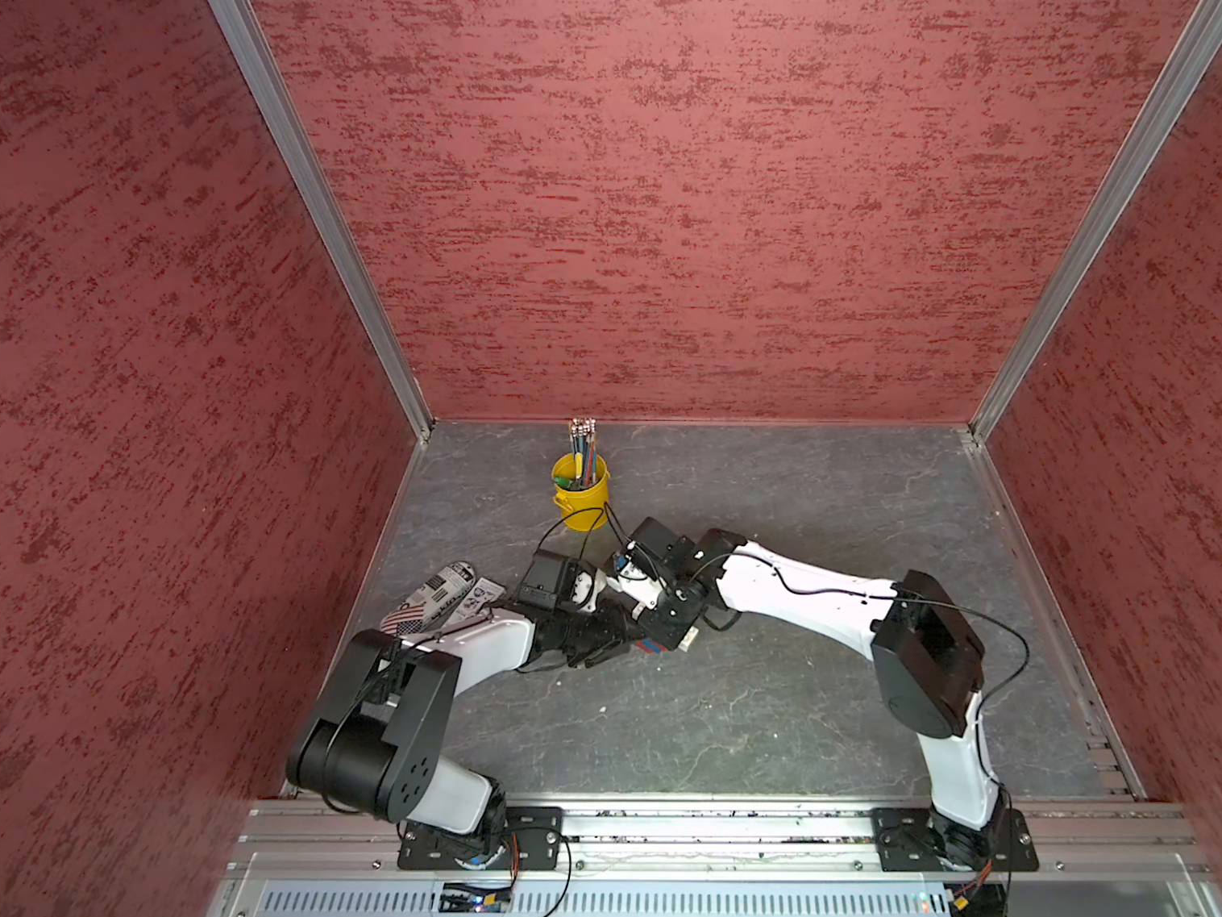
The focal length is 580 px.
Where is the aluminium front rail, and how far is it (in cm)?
(610, 843), 76.6 cm
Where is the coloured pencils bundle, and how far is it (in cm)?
(584, 443), 97.5 cm
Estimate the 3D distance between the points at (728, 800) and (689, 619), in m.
0.272
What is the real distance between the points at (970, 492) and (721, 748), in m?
0.689
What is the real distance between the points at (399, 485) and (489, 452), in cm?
19.9
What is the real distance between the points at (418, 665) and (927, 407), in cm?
110.3
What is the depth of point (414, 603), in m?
0.934
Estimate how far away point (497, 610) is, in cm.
65.4
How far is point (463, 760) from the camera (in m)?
0.814
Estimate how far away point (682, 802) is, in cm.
79.6
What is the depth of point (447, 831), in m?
0.612
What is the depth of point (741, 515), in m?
1.089
